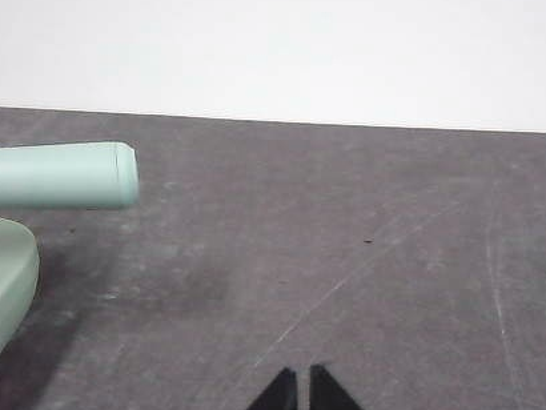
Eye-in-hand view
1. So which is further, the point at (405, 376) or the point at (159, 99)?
Farther: the point at (159, 99)
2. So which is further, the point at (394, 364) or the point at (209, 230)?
Farther: the point at (209, 230)
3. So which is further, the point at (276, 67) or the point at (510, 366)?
Farther: the point at (276, 67)
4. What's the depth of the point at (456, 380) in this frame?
Depth: 0.322 metres.
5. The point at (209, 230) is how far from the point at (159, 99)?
Roughly 0.299 metres in a straight line.
